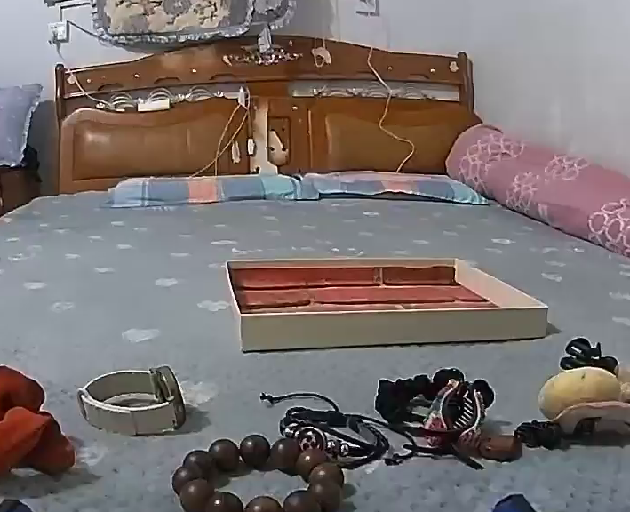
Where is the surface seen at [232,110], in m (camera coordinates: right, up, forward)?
(-0.321, 0.595, 2.162)

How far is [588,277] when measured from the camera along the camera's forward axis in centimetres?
83.9

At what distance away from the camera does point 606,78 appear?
1457 mm

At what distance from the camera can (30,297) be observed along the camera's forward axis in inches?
26.15

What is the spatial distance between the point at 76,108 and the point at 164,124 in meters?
0.41

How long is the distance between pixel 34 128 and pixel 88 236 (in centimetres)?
125.8

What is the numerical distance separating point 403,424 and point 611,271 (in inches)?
28.51

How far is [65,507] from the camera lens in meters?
0.25

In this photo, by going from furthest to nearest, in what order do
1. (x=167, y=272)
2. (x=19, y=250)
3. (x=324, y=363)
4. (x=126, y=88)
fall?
(x=126, y=88)
(x=19, y=250)
(x=167, y=272)
(x=324, y=363)

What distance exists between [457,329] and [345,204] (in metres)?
1.23

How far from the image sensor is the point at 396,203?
1802 mm

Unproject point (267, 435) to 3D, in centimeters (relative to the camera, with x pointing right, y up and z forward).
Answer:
(-3.1, -11.9, 35.2)

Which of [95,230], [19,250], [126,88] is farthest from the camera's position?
[126,88]

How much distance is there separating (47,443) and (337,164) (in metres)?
1.99

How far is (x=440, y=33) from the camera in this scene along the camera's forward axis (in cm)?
235.0

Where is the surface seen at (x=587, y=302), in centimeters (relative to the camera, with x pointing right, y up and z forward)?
(38.0, -5.1, 69.7)

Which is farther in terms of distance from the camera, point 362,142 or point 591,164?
point 362,142

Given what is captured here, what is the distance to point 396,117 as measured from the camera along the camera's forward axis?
88.29 inches

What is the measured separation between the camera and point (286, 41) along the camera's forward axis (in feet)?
7.31

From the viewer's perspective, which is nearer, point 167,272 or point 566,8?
point 167,272

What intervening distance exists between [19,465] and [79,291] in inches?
17.67

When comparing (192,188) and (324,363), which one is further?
(192,188)

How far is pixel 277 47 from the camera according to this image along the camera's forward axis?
2.22 meters
